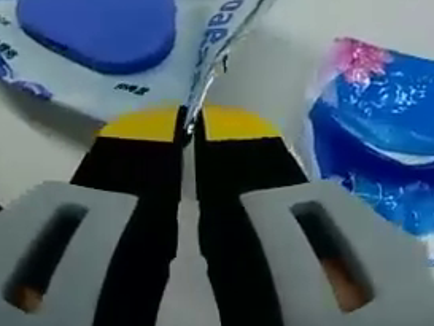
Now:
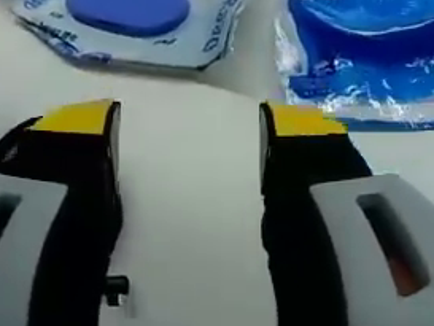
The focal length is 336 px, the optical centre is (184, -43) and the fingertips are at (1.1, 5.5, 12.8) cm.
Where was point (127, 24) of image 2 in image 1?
[84, 53]
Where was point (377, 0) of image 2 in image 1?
[415, 100]
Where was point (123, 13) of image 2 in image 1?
[81, 36]
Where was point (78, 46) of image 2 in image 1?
[14, 68]
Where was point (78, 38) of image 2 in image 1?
[17, 57]
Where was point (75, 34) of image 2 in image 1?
[15, 50]
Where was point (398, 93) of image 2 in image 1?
[422, 227]
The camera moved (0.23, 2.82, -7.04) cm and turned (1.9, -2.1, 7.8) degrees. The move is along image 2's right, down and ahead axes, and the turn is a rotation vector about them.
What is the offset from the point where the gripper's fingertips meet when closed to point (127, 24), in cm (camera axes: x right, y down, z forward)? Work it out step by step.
Same point in image 1: (84, 53)
Lens distortion: too large to triangulate
Depth ≈ 23.3 cm
Right of the camera ≈ -4.0 cm
Down from the camera ≈ 4.8 cm
Offset = (right, down, depth) - fingertips = (-4.0, 4.8, 23.3) - (1.1, 5.5, 12.8) = (-5.1, -0.7, 10.5) cm
Between the fingers? no
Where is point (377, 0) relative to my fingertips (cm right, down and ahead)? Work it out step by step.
Same point in image 1: (415, 100)
Lens distortion: too large to triangulate
Depth ≈ 19.3 cm
Right of the camera ≈ 12.6 cm
Down from the camera ≈ 2.9 cm
Offset = (right, down, depth) - fingertips = (12.6, 2.9, 19.3) - (1.1, 5.5, 12.8) = (11.5, -2.6, 6.5) cm
Between the fingers? no
